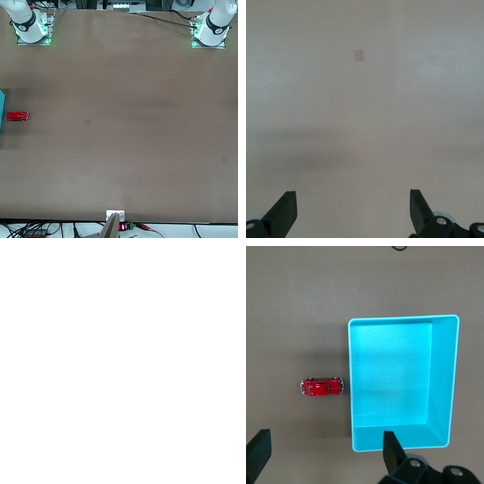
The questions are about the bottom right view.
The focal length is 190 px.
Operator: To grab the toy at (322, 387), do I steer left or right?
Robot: left
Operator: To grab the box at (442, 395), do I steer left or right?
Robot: right
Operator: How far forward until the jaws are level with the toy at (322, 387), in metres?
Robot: 0.331
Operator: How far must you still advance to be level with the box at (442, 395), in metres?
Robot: 0.311
